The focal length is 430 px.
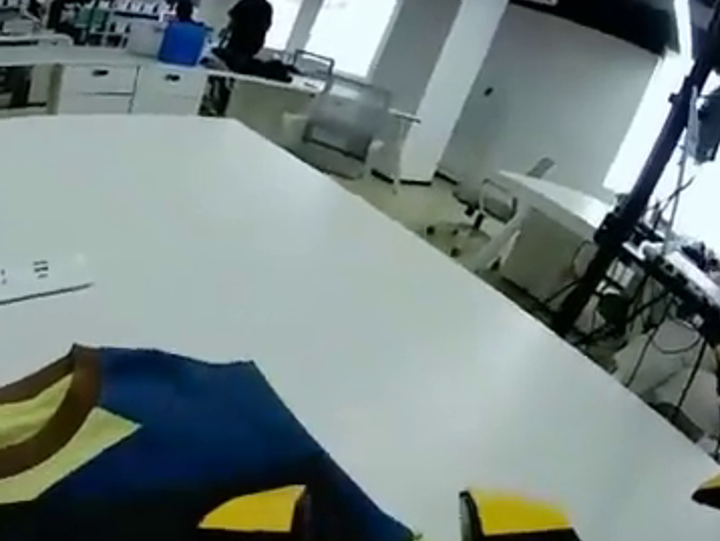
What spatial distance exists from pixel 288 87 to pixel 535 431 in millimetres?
2609

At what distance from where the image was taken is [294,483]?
7.84 inches

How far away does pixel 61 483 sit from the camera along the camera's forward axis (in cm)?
14.8

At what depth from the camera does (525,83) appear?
4444 mm

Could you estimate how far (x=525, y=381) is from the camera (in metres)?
0.369

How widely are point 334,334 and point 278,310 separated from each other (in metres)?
0.051

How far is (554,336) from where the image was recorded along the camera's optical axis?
1.555 feet

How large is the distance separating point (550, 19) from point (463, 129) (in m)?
1.859

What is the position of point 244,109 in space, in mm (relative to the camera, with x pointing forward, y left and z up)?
(3237, 951, 1334)

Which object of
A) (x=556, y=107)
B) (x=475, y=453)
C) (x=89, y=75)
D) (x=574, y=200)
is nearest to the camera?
(x=475, y=453)

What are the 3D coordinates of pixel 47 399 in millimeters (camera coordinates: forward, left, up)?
(184, 179, -67)

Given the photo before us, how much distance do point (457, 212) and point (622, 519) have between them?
406.4 centimetres

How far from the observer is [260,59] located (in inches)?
96.03

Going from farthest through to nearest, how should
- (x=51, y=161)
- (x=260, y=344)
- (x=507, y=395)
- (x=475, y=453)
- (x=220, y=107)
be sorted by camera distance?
(x=220, y=107)
(x=51, y=161)
(x=507, y=395)
(x=260, y=344)
(x=475, y=453)

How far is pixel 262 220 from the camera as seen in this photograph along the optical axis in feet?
1.599

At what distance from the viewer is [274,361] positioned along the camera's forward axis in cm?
28.9

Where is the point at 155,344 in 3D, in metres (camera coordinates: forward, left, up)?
(0.261, 0.139, -0.047)

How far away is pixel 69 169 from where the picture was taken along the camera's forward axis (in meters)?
0.447

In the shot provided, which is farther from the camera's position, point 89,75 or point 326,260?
point 89,75

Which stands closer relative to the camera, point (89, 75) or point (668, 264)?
point (668, 264)

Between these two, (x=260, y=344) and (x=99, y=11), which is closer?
(x=260, y=344)

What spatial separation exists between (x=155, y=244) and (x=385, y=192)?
3.602m

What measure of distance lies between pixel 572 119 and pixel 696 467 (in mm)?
4755
